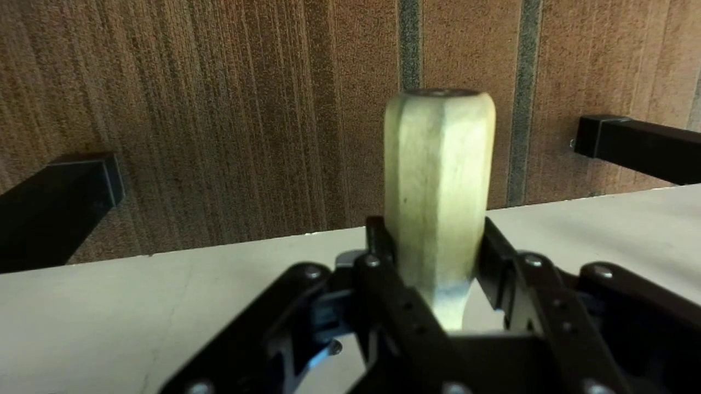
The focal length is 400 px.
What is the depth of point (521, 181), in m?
1.167
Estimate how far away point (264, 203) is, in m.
0.994
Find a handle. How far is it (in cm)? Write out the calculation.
Position in the image: (439, 180)
Edge pixels: (384, 204), (485, 212)
Size in the image = √((485 − 384)² + (212 − 204)²) = 101 px
Real size ≈ 3.5 cm
Distance = focal length × real size / size in the image = 400 × 3.5 / 101 = 13.9 cm
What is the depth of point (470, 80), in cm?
101.0
